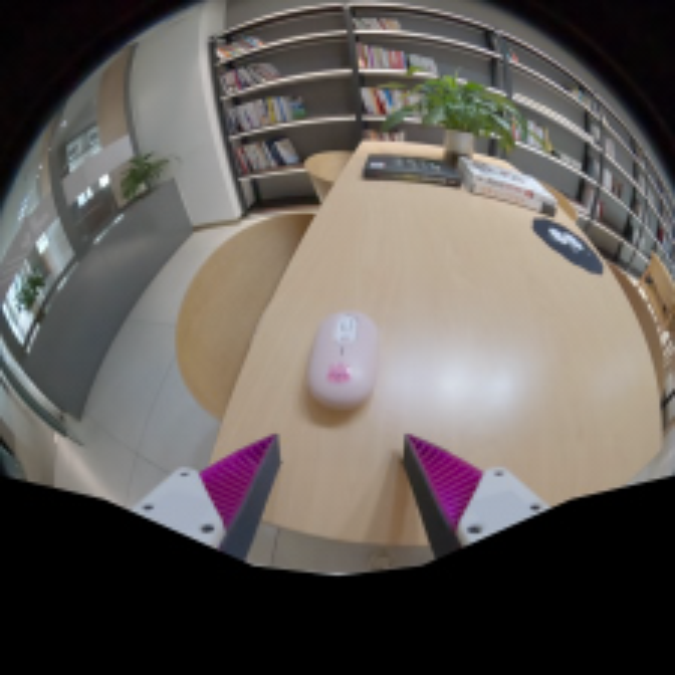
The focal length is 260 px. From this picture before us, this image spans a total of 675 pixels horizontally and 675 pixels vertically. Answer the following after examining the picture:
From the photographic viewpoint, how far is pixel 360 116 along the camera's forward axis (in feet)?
4.41

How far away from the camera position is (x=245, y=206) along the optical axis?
7.142 feet

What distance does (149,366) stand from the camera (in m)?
1.27

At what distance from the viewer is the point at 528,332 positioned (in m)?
0.25

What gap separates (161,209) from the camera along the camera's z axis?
5.727ft

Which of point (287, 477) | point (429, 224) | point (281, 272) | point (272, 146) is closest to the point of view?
point (287, 477)

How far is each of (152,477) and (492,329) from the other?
4.533ft

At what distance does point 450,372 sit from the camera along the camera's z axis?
23.6cm

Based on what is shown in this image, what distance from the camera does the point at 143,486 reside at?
2.685 feet

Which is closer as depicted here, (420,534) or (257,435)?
(420,534)

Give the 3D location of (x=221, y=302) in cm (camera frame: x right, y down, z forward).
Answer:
(-21.2, -6.2, 44.4)

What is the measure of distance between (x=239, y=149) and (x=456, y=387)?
247.9cm

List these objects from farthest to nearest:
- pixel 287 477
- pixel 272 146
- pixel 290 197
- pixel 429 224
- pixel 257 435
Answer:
pixel 290 197 → pixel 272 146 → pixel 429 224 → pixel 257 435 → pixel 287 477

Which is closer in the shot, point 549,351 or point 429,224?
point 549,351

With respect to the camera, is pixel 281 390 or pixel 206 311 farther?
pixel 206 311

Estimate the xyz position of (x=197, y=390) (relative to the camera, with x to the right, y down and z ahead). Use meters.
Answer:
(-0.180, 0.068, 0.299)

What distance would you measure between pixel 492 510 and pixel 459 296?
27.2cm

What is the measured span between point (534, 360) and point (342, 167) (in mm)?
1050

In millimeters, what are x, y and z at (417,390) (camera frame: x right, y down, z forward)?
(72, 48, 229)

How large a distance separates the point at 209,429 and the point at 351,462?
1.06 meters

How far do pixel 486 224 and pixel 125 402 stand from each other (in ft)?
5.87

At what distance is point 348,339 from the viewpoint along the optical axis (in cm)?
23.4

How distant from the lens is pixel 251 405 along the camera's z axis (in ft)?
0.77
